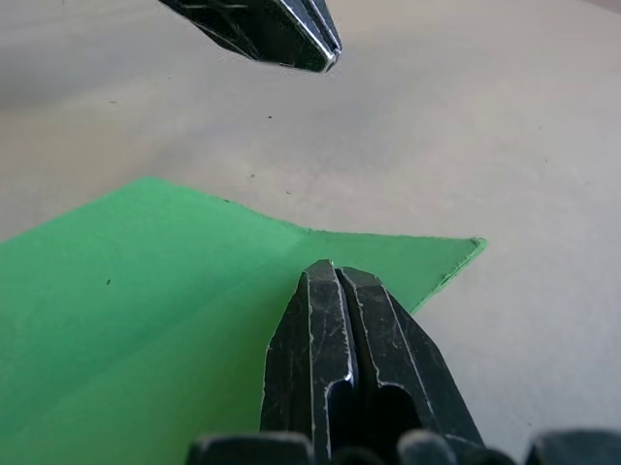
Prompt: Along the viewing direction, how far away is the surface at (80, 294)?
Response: Somewhere near 0.104 metres.

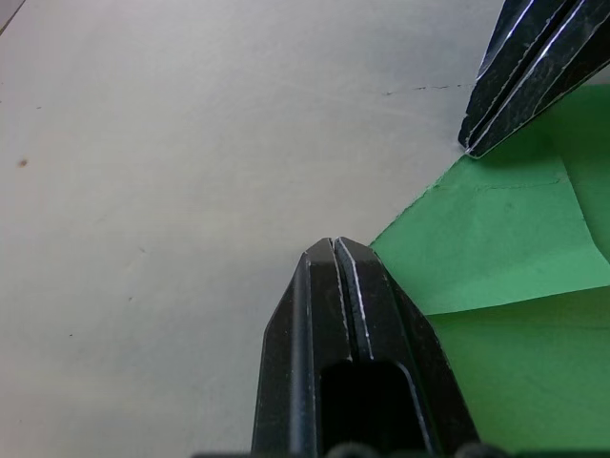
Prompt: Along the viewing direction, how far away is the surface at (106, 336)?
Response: Somewhere near 0.102 metres.

